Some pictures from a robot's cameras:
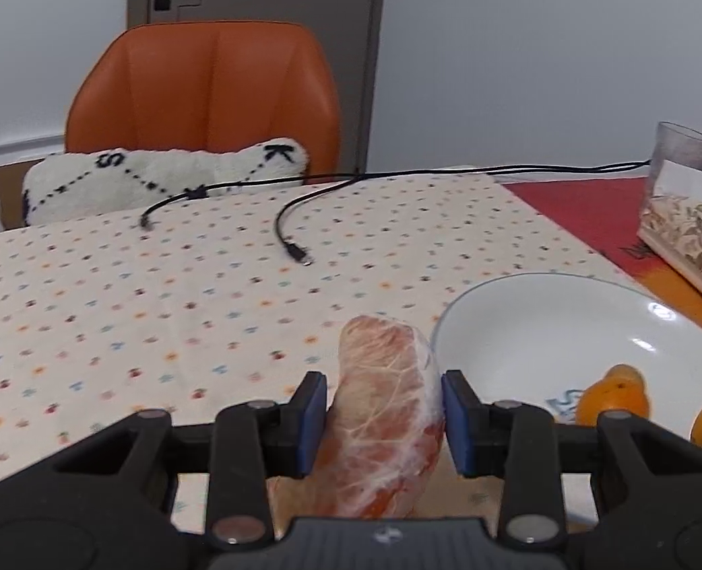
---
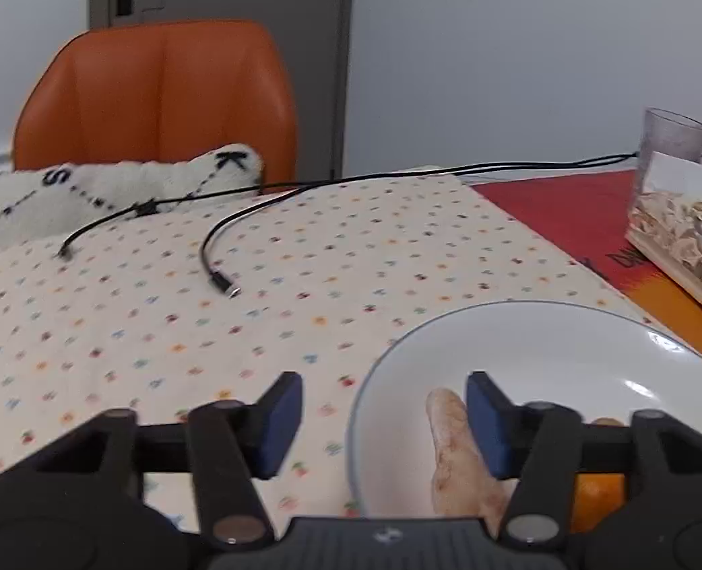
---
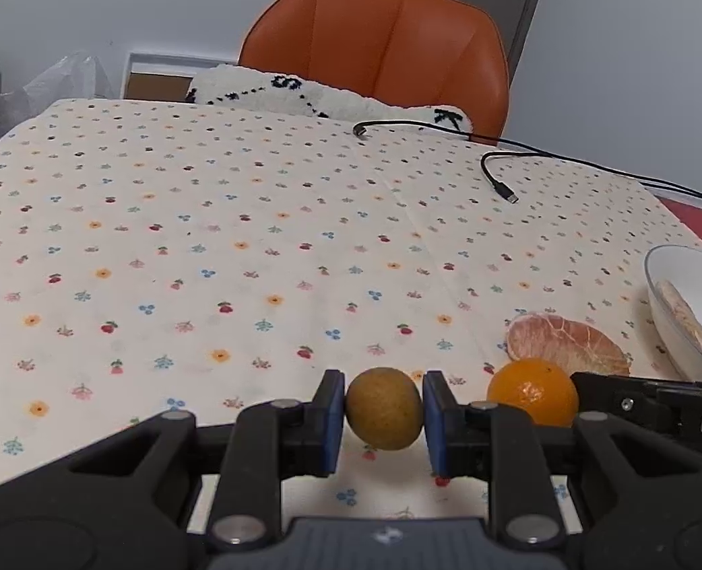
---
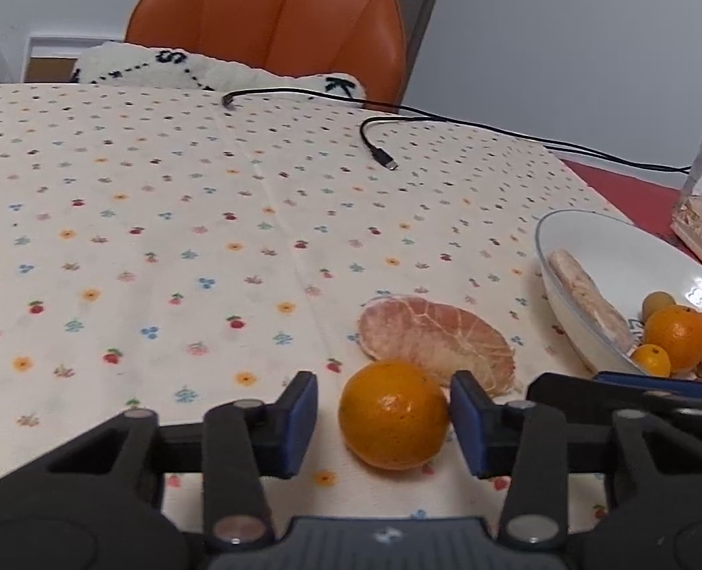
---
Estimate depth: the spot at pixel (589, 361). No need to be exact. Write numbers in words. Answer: Twenty-three centimetres.
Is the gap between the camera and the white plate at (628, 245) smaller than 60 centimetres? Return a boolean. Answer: True
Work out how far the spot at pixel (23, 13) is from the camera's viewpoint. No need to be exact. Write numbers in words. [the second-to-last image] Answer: One hundred twenty-three centimetres.
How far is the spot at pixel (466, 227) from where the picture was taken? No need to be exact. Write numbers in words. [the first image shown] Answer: Forty-seven centimetres.
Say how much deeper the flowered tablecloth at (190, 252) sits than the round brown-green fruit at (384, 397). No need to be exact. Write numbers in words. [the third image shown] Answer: Thirteen centimetres.
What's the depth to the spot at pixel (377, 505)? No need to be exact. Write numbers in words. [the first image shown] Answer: Twelve centimetres.
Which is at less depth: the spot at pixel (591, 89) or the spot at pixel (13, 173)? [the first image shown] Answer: The spot at pixel (591, 89).
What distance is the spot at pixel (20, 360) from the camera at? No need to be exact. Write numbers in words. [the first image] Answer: Twenty-seven centimetres.
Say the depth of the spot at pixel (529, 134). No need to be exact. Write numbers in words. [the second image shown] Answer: One hundred one centimetres.
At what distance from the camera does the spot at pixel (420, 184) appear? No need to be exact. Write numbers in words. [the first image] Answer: Fifty-five centimetres.
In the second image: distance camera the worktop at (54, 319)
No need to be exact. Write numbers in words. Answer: Thirty centimetres.
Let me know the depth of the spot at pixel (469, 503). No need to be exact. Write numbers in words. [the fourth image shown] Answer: Sixteen centimetres.
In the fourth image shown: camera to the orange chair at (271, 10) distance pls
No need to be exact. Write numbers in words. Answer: Seventy-seven centimetres.
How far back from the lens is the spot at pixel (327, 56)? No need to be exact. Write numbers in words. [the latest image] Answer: Seventy-nine centimetres.
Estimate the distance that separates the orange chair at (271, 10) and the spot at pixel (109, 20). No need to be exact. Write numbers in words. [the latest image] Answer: Eighty-nine centimetres.
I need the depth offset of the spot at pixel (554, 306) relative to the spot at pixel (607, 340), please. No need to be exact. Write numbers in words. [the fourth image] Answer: Four centimetres.
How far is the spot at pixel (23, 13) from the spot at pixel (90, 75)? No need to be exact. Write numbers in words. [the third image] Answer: Forty-three centimetres.
